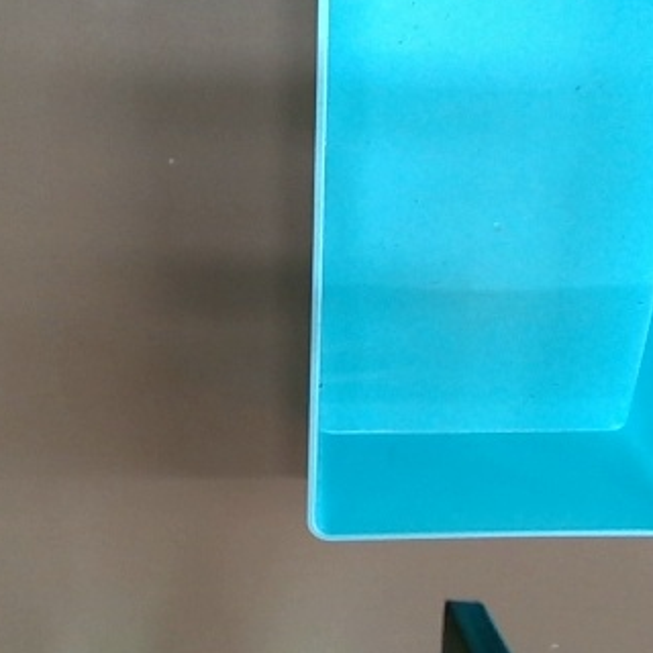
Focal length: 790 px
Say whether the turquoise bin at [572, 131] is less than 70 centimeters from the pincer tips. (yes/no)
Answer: yes
